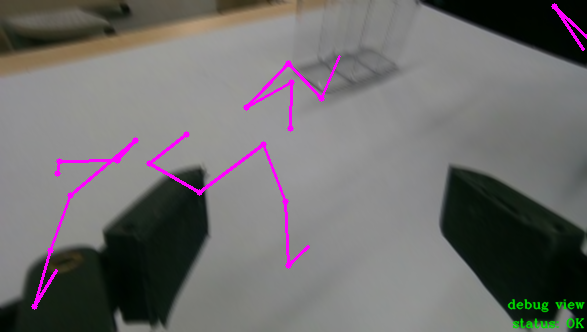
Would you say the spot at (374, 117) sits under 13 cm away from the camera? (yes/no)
no
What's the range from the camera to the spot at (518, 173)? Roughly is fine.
Looks like 26 cm.
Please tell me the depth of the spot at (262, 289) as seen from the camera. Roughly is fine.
It's roughly 18 cm from the lens.
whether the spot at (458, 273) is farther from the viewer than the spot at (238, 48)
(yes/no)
no
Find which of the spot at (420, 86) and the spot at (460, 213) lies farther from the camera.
The spot at (420, 86) is more distant.
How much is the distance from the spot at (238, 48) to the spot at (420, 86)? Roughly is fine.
They're about 23 cm apart.
